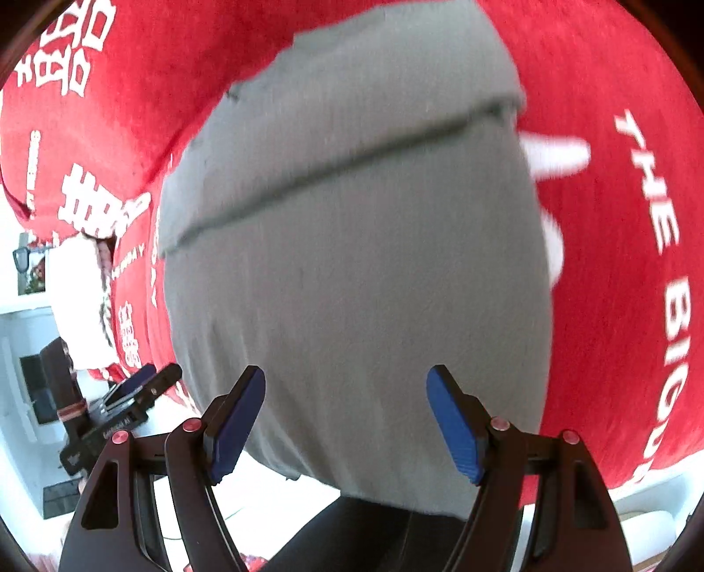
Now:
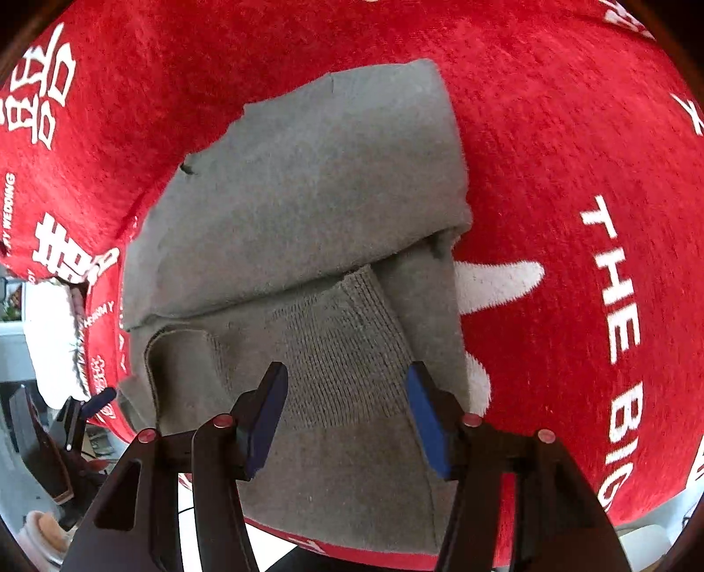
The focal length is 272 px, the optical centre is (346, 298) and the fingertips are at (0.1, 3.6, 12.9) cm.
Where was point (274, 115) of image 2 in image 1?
[325, 40]
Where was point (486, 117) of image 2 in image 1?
[525, 42]
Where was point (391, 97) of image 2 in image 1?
[440, 20]
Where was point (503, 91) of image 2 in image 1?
[537, 26]
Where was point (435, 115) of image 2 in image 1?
[483, 31]
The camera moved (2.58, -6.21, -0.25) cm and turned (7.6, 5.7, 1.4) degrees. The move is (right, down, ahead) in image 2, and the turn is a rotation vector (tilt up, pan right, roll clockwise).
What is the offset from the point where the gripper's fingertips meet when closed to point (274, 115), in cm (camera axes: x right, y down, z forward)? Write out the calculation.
Match in image 1: (325, 40)
Lens distortion: too large to triangulate
Estimated depth ≈ 21.4 cm
Right of the camera ≈ -7.0 cm
Down from the camera ≈ -17.8 cm
From the fingertips = (right, down, depth) - fingertips = (-7.0, -17.8, 21.4) - (0.1, 3.6, 12.9) = (-7.1, -21.4, 8.5) cm
Between the fingers? no
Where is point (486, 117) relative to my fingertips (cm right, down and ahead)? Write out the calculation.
Match in image 1: (525, 42)
Lens distortion: too large to triangulate
Estimated depth ≈ 14.2 cm
Right of the camera ≈ 9.9 cm
Down from the camera ≈ -12.9 cm
From the fingertips = (right, down, depth) - fingertips = (9.9, -12.9, 14.2) - (0.1, 3.6, 12.9) = (9.8, -16.5, 1.3) cm
Between the fingers? no
